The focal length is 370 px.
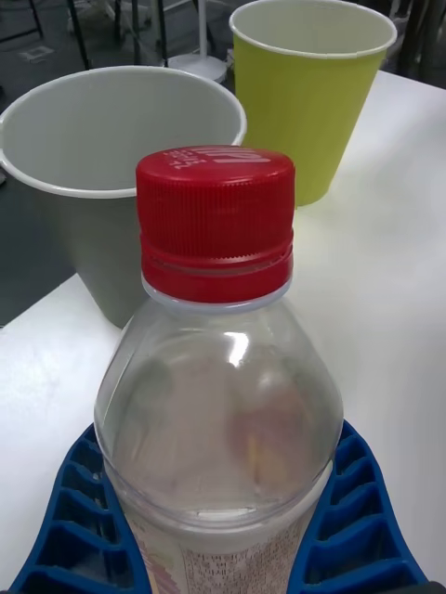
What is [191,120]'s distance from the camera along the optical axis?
1.269ft

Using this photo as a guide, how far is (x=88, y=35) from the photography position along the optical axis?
9.188 ft

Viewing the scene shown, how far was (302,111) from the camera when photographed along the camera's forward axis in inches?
17.88

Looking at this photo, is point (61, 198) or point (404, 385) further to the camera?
point (404, 385)

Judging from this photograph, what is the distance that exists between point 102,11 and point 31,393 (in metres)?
3.509

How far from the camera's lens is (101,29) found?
113.56 inches

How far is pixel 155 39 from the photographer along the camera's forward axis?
2.704 metres

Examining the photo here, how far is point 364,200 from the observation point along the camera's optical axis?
1.993 feet

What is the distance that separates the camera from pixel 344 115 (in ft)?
1.547

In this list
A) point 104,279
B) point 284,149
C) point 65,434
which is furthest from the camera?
point 284,149

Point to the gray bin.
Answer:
(111,176)

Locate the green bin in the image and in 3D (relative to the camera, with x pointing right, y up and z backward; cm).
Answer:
[307, 92], at (10.1, 24.6, -43.1)

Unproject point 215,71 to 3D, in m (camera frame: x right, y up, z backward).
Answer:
(-0.045, 1.525, -2.432)

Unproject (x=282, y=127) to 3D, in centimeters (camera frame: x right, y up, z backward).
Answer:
(7.9, 22.6, -47.9)

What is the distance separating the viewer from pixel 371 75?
17.40 inches

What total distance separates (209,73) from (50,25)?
161.3 cm

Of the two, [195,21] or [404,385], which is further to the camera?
[195,21]

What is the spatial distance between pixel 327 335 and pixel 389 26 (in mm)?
393

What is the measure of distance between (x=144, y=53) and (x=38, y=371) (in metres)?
2.961
